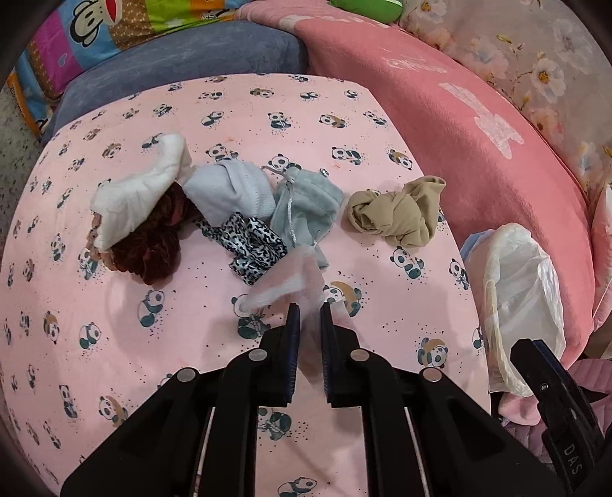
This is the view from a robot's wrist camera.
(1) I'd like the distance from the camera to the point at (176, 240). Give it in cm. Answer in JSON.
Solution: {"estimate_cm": 16.8}
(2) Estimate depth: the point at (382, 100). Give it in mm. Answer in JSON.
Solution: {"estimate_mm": 398}
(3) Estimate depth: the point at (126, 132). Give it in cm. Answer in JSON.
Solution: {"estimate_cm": 21.5}
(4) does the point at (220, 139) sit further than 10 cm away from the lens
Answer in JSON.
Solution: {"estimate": true}
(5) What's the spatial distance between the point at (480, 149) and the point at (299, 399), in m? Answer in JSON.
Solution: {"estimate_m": 0.435}
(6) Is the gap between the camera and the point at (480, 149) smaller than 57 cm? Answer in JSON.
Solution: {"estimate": true}
